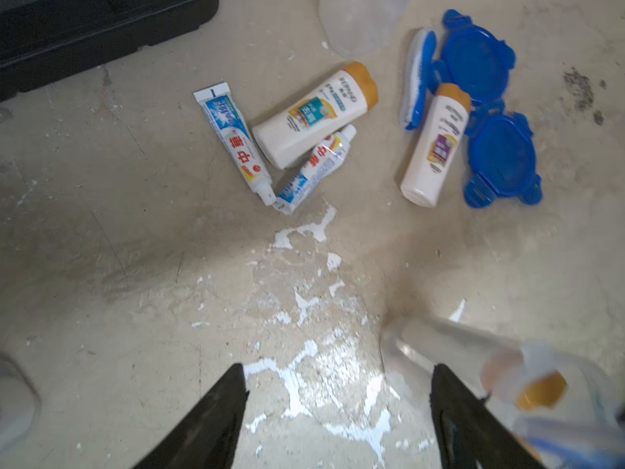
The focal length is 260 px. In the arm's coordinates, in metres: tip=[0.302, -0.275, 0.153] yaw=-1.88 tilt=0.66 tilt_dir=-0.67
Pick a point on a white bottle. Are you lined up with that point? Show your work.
White bottle: at (446, 121)
Where the gripper would land if lowered vertically: (297, 317)
Error right in the image ≈ 0.138 m
Error up in the image ≈ 0.170 m
Image right, in the arm's axes = (cos(yaw), sin(yaw)) = (cos(-1.88), sin(-1.88)) = (-0.304, -0.953)
Image up, in the arm's axes = (-sin(yaw), cos(yaw)) = (0.953, -0.304)
Move = error right * image right + error up * image up = 0.138 * (-0.304, -0.953) + 0.170 * (0.953, -0.304) = (0.120, -0.183) m
Target = tip + move = (0.302, -0.275) + (0.120, -0.183) = (0.422, -0.458) m
Length of the move = sqrt(0.120^2 + (-0.183)^2) = 0.219 m
Lined up (within 0.02 m)? 0.219 >= 0.02, so no
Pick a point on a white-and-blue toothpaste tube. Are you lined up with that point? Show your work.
White-and-blue toothpaste tube: at (214, 98)
Where the gripper would land if lowered vertically: (297, 317)
Error right in the image ≈ -0.073 m
Error up in the image ≈ 0.172 m
Image right, in the arm's axes = (cos(yaw), sin(yaw)) = (cos(-1.88), sin(-1.88)) = (-0.304, -0.953)
Image up, in the arm's axes = (-sin(yaw), cos(yaw)) = (0.953, -0.304)
Move = error right * image right + error up * image up = -0.073 * (-0.304, -0.953) + 0.172 * (0.953, -0.304) = (0.186, 0.017) m
Target = tip + move = (0.302, -0.275) + (0.186, 0.017) = (0.488, -0.258) m
Length of the move = sqrt(0.186^2 + 0.017^2) = 0.187 m
Lined up (within 0.02 m)? 0.187 >= 0.02, so no
